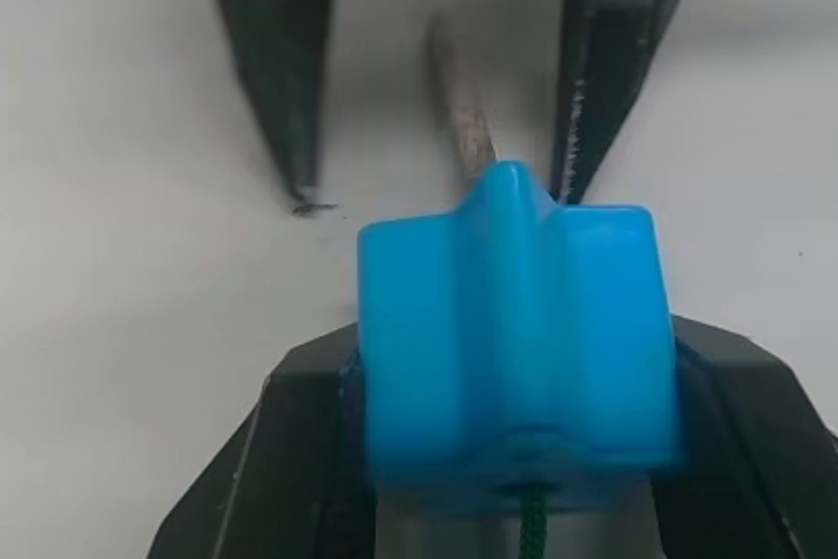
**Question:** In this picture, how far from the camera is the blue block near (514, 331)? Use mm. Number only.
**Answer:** 73

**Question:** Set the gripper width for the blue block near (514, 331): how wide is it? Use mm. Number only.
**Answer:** 30

